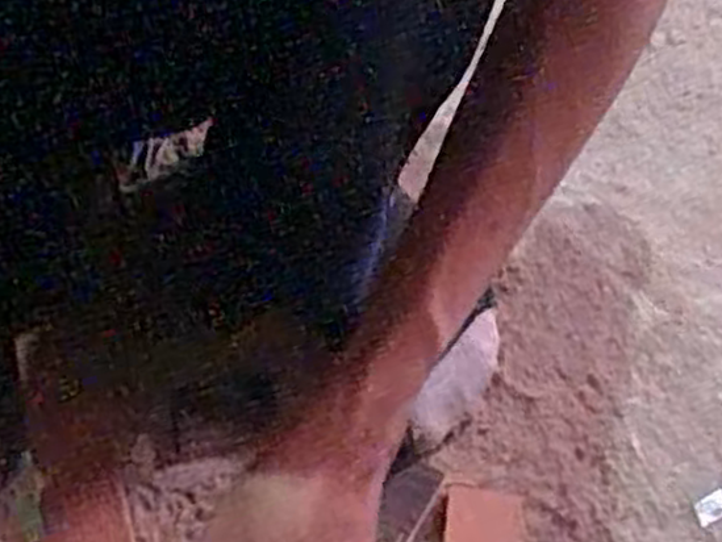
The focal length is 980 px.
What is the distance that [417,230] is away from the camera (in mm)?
387

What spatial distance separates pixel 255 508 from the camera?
35.5 centimetres

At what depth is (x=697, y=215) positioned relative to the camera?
592 millimetres

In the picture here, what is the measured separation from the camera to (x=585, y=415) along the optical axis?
50.2cm

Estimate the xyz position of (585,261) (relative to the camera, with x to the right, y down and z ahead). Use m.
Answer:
(0.134, -0.006, 0.567)

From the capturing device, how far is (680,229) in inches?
22.99

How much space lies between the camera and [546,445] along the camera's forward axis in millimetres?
493

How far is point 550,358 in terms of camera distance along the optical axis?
52.5cm

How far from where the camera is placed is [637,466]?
1.573 ft

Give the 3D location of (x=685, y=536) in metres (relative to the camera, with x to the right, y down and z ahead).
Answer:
(0.154, 0.125, 0.454)

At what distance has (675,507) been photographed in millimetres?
463

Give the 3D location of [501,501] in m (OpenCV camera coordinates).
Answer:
(0.069, 0.111, 0.472)

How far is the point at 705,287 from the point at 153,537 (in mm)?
327

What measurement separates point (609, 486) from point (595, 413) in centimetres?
4.1
